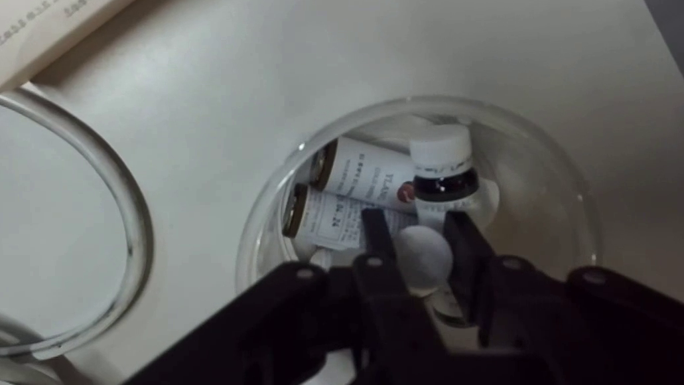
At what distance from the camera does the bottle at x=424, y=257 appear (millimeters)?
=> 164 millimeters
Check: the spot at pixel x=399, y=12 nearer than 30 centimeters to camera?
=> yep
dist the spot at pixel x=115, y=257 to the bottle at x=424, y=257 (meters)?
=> 0.144 meters
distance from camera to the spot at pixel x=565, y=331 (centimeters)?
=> 9.5 centimeters
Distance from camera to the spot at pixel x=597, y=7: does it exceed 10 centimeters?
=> yep
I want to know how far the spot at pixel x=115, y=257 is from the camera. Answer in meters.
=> 0.221 meters
